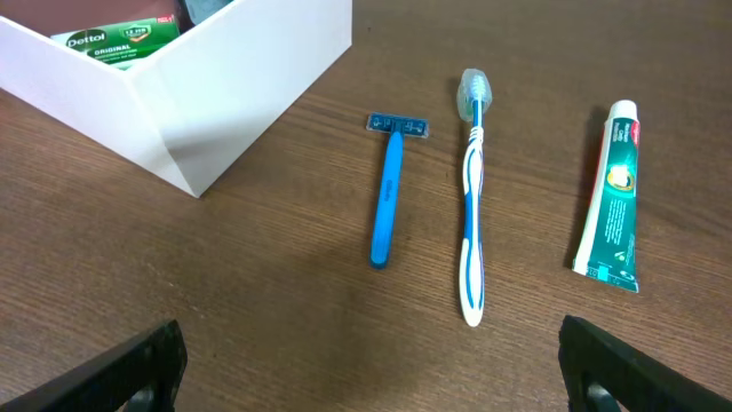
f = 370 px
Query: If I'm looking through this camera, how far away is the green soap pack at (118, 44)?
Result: Approximately 268 mm.
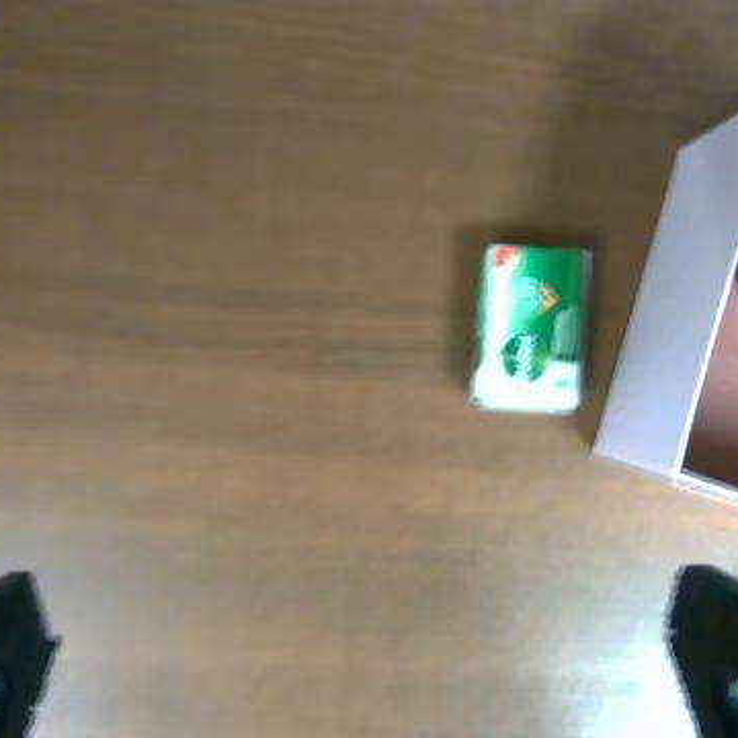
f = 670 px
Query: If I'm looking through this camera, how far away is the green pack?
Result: Approximately 363 mm.
